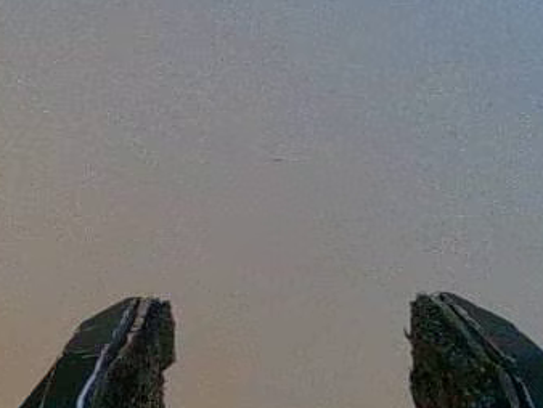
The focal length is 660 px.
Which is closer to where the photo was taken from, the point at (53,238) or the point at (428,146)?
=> the point at (428,146)
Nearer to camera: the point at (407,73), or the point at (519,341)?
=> the point at (519,341)
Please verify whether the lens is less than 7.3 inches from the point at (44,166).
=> nope
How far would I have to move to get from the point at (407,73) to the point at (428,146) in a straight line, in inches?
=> 1.1 inches
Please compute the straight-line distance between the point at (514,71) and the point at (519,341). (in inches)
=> 5.5 inches
